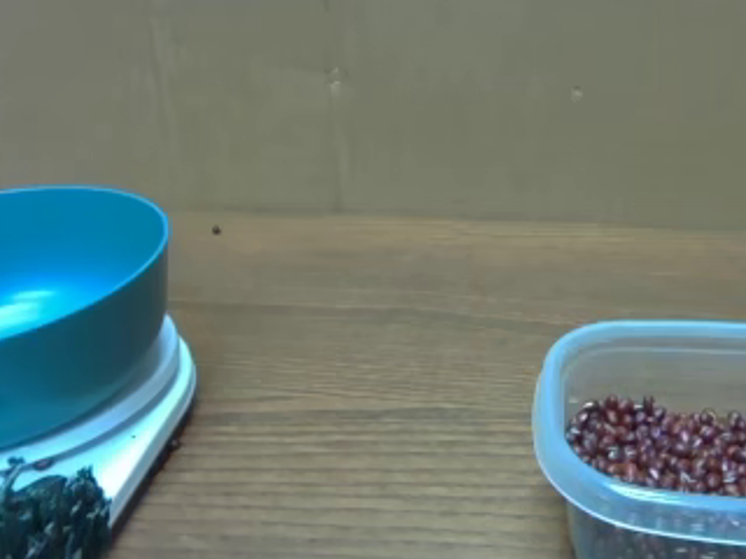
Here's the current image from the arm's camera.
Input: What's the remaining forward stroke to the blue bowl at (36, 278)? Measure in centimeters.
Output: 30
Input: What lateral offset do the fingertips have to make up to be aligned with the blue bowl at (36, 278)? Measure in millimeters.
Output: left by 246
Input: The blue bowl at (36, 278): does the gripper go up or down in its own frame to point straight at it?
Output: down
